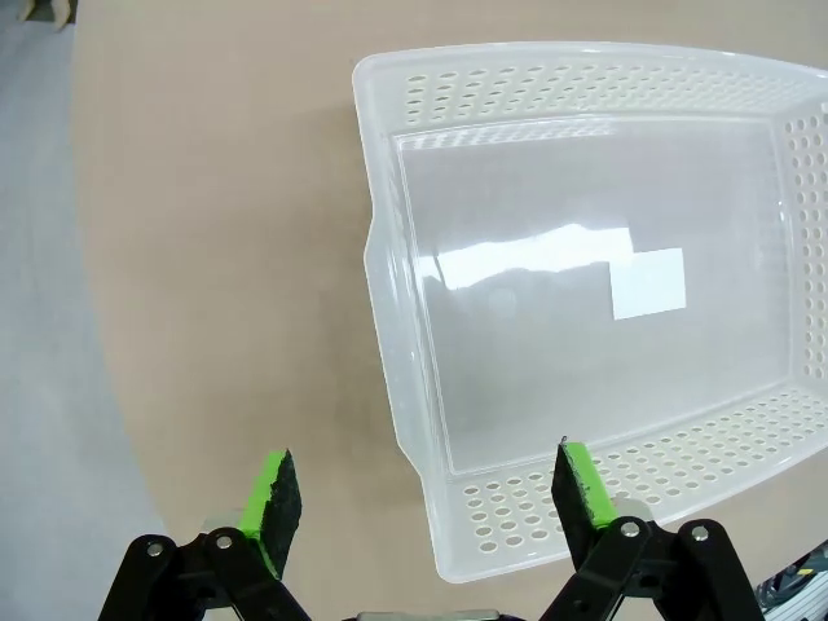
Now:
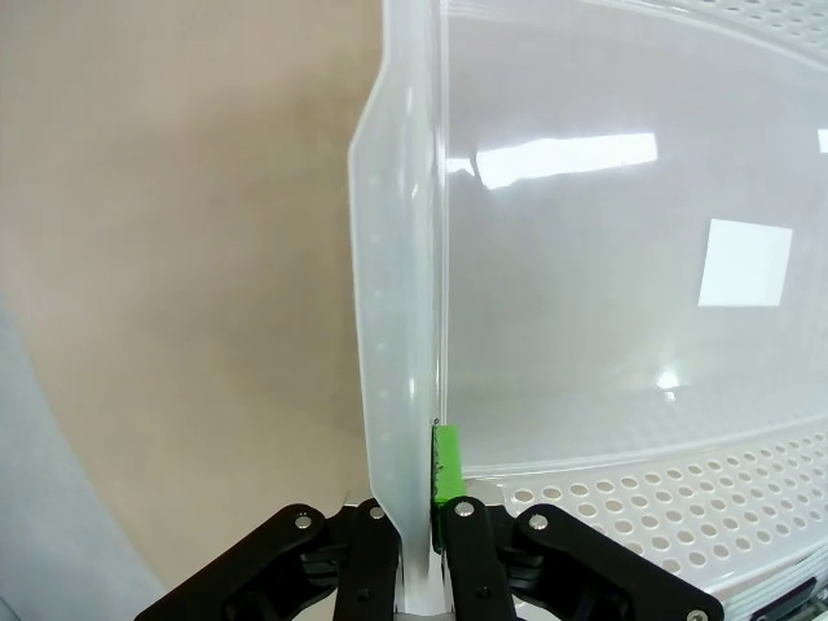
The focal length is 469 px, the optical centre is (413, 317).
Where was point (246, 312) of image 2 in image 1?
[314, 358]
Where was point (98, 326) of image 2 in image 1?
[191, 366]
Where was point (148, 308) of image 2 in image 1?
[237, 354]
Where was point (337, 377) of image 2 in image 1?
[377, 407]
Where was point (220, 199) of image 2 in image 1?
[302, 278]
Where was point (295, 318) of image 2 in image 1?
[350, 364]
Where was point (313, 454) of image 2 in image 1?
[355, 469]
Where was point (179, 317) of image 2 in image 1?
[261, 361]
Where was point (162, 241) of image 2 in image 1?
[255, 305]
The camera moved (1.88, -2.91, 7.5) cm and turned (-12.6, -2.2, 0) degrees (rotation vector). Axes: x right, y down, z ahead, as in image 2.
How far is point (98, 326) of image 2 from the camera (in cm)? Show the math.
In image 1: (191, 366)
Lens distortion: too large to triangulate
Depth by eye ≈ 16.4 cm
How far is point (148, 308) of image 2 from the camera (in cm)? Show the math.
In image 1: (237, 354)
Lens distortion: too large to triangulate
Depth by eye ≈ 16.2 cm
